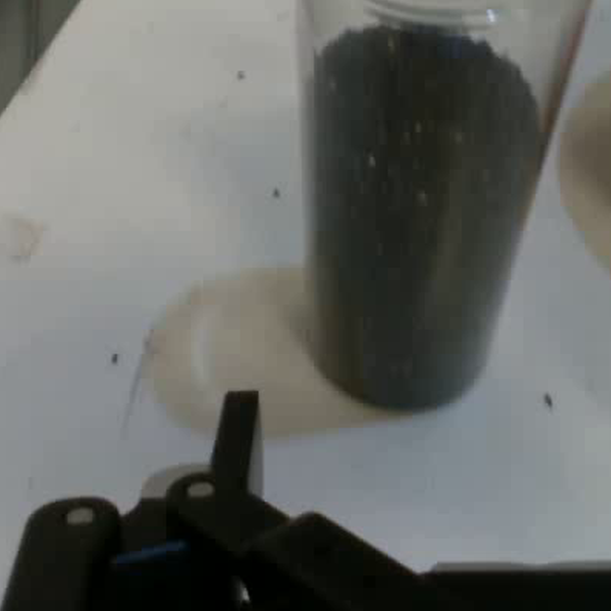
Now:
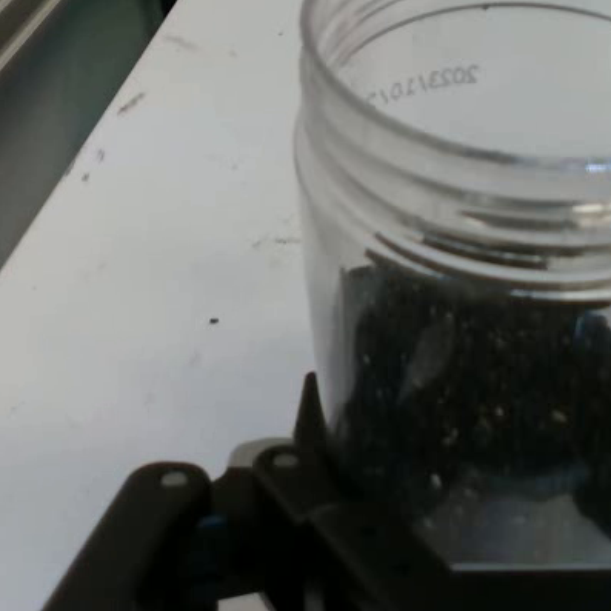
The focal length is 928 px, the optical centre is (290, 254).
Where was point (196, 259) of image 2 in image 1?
[229, 26]
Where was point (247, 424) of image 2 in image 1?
[261, 156]
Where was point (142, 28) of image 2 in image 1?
out of view
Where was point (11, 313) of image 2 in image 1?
[75, 57]
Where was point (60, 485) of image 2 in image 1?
[115, 187]
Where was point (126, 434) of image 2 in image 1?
[167, 156]
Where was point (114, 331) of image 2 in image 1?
[159, 78]
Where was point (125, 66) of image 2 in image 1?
out of view
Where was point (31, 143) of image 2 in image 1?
out of view
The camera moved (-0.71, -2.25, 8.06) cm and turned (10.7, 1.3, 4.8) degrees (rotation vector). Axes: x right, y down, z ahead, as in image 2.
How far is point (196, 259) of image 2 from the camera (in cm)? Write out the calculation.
Match in image 1: (229, 26)
Lens distortion: small
Corrected for the turn = (229, 26) rotated by (-10.7, -1.3, -4.8) degrees = (198, 210)
Disparity in y = 210 - 259 = -49 px
Pixels from centre = 210 - 254 = -44 px
Depth = (focal length * move down - pixels from centre * move ahead) / disparity = (928 * (-2.25) - (-44) * 8.06) / (-49) = (-2088 - (-354.64)) / (-49) = -1733.36 / (-49) = 35.4 cm
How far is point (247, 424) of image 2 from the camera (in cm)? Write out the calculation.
Match in image 1: (261, 156)
Lens distortion: small
Corrected for the turn = (261, 156) rotated by (-10.7, -1.3, -4.8) degrees = (239, 333)
Disparity in y = 333 - 424 = -91 px
Pixels from centre = 333 - 254 = 79 px
Depth = (focal length * move down - pixels from centre * move ahead) / disparity = (928 * (-2.25) - 79 * 8.06) / (-91) = (-2088 - 636.74) / (-91) = -2724.74 / (-91) = 29.9 cm
